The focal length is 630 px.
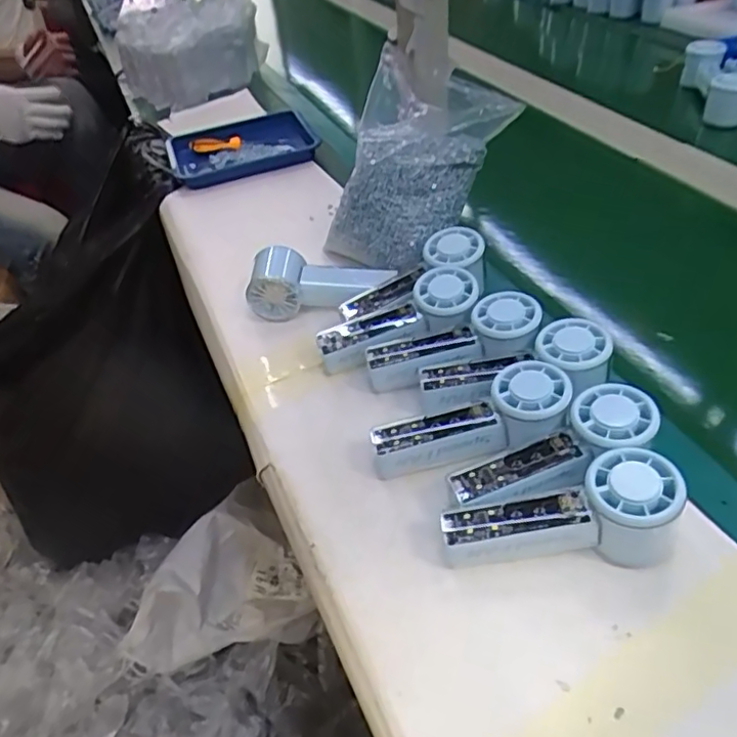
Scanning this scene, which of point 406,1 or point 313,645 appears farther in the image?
point 313,645

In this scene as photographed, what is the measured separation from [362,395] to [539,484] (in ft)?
0.602

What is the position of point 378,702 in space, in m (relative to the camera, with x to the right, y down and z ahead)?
(0.006, 0.198, 0.376)

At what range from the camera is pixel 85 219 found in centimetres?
107.2

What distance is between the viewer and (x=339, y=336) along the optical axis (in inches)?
22.11

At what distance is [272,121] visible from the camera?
967 mm

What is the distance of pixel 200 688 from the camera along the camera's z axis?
106.0cm

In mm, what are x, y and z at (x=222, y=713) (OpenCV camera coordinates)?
(-237, 561, 1030)

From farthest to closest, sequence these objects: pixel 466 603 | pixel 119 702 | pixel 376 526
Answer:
pixel 119 702 > pixel 376 526 > pixel 466 603

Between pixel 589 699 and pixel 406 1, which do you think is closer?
pixel 589 699

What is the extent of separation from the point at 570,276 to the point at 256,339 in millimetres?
781

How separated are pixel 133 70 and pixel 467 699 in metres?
1.052

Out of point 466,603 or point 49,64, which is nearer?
point 466,603

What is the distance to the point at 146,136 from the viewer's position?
0.981m

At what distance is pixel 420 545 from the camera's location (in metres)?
0.444

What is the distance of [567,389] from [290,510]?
0.223 metres

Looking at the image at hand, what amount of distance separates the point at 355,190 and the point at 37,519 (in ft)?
2.906

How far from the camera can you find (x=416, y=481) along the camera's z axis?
477 mm

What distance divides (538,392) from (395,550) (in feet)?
0.494

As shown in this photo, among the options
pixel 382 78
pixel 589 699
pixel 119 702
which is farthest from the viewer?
pixel 119 702

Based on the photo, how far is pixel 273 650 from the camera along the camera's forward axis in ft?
3.578

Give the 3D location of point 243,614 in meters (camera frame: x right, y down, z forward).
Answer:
(-0.224, 0.440, 1.134)

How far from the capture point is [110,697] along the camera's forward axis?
1.056 meters
